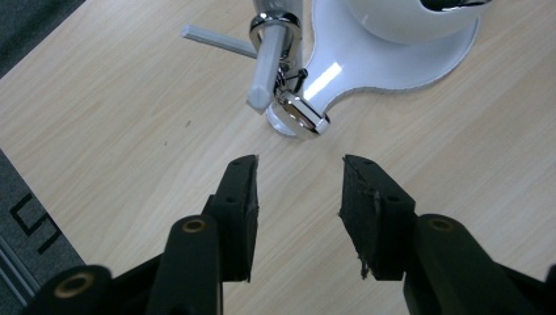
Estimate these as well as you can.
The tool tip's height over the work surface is nineteen centimetres.
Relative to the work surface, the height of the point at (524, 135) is zero centimetres.
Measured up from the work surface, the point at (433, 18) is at eight centimetres.
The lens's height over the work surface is thirty centimetres.
